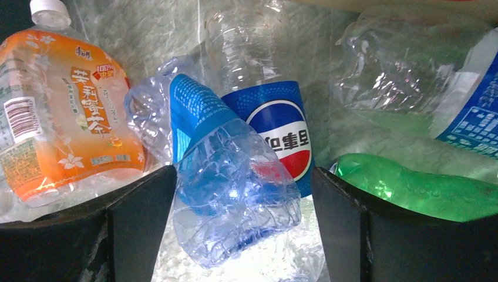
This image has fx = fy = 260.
How far ahead of your fingertips is the orange bottle near [64, 111], counting only the way the gripper faces (centimeters)? Tell me briefly.
6.9 centimetres more.
Relative to the hand, does the green bottle near [411, 188] fall on the left or right? Answer in a sentence.
That's right.
How far the fingers are from the Pepsi-labelled bottle near [276, 123] (centimeters)? Answer in a sentence.
It's 3.7 centimetres.
If you want to line up with the orange bottle near [64, 111], is it a left or a right move? Tell me briefly.
Left, no doubt.
